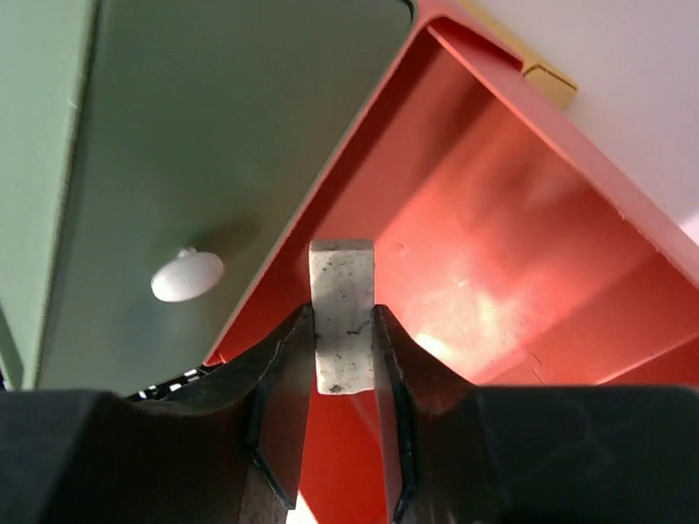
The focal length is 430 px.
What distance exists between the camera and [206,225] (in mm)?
123

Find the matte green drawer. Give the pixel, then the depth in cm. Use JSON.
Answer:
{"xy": [218, 131], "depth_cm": 9.9}

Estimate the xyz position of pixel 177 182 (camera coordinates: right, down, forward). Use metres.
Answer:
(-0.044, -0.019, 0.104)

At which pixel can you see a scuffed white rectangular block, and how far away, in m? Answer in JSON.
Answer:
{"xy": [342, 278], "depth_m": 0.133}

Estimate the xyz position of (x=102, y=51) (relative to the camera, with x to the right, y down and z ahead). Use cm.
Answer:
(-4.4, -3.5, 7.2)

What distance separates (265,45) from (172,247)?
0.063 metres

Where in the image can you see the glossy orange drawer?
(513, 251)

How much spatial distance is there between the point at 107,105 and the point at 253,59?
0.098 ft

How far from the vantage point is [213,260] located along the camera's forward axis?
0.411 ft

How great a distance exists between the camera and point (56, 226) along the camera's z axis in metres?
0.096

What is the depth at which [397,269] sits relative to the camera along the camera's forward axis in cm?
22.7

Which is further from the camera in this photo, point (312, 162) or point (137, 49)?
point (312, 162)

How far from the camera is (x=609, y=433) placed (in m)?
0.031

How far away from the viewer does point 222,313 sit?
0.575ft

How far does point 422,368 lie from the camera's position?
0.088 m

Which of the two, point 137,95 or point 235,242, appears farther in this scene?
point 235,242

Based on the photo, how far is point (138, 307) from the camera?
5.35 inches

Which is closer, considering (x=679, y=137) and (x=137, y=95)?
(x=137, y=95)

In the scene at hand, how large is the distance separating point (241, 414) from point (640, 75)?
0.232 metres

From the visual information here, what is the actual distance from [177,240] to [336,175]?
115 mm
